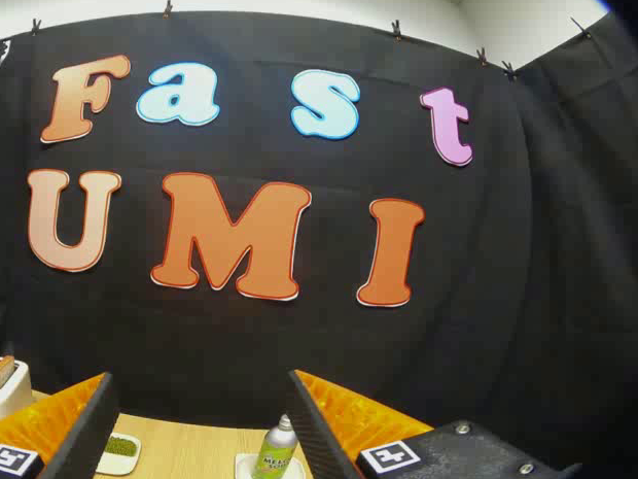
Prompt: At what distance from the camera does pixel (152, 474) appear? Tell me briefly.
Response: Approximately 16.2 inches.

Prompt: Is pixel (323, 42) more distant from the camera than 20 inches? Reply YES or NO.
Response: YES

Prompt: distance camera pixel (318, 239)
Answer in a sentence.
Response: It's 31.8 inches away.

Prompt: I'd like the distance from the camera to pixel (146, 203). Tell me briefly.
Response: 28.3 inches.

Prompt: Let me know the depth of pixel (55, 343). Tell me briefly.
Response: About 25.9 inches from the camera.

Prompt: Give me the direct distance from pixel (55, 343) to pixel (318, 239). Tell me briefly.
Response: Just about 30.4 inches.

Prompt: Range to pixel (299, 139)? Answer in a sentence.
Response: The depth is 31.8 inches.

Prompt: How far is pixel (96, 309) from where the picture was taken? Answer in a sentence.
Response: That's 27.2 inches.

